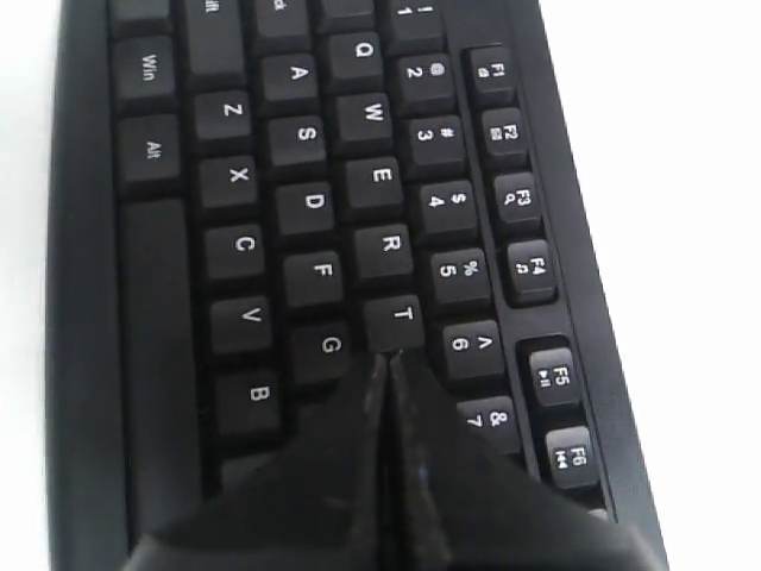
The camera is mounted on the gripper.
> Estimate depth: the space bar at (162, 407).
14.1 centimeters
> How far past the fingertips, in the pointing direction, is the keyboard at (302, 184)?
5.1 centimeters
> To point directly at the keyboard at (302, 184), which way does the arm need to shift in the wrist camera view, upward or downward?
up
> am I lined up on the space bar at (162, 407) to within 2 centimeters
no
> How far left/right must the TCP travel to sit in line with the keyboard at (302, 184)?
left by 2.1 centimeters
